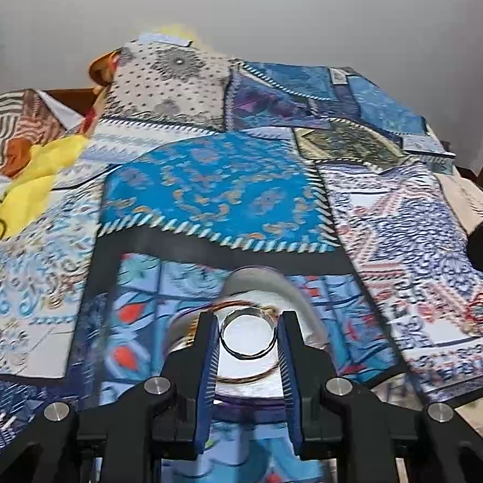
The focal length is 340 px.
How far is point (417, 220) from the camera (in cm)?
29.4
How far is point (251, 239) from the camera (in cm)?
29.5
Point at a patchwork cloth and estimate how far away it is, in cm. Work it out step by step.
Location: (232, 191)
Opposite edges: (109, 176), (325, 200)
Span in the image = sqrt((325 - 109)**2 + (200 - 176)**2) = 217 px
True span ~ 21.8 cm
Distance from the camera = focal length * true span / span in the image = 340 * 21.8 / 217 = 34.2 cm
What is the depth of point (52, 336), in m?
0.206
